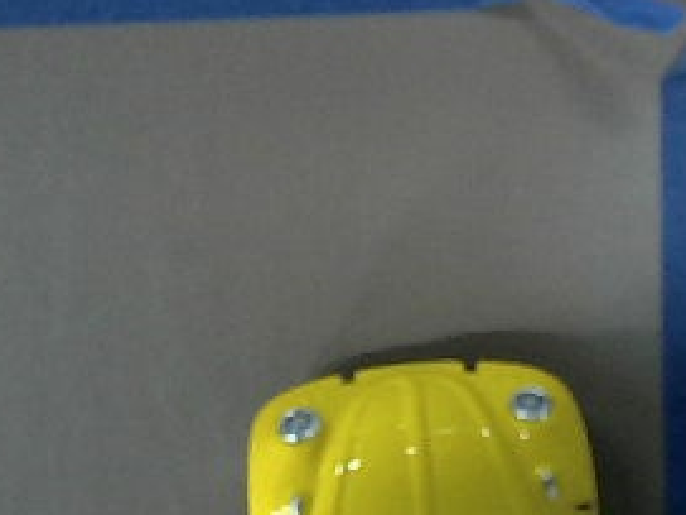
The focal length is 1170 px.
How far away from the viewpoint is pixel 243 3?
0.556ft

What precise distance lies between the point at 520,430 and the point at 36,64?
0.09m

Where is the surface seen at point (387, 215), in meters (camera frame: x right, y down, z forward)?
(0.007, -0.006, 0.173)

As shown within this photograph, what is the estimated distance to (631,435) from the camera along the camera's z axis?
0.582 ft

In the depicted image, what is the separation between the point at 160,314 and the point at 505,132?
58 millimetres

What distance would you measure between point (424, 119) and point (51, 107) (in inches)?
2.12

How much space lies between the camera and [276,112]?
0.17 meters

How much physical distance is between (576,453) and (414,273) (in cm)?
3.7

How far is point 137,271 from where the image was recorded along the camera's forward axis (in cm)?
17.5

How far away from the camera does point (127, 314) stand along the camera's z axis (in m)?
0.18

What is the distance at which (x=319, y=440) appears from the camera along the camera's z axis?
0.515 feet

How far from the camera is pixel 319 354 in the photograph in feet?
0.58

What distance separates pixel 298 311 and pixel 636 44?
0.209 feet

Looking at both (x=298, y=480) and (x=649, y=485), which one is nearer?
(x=298, y=480)

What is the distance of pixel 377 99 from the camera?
0.561 ft

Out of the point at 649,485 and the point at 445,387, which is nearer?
the point at 445,387

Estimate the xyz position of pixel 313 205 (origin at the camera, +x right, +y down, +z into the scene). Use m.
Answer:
(-0.004, -0.008, 0.173)

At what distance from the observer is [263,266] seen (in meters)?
0.17

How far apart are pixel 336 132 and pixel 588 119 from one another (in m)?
0.04

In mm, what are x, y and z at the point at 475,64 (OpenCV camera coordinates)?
(19, -28, 170)
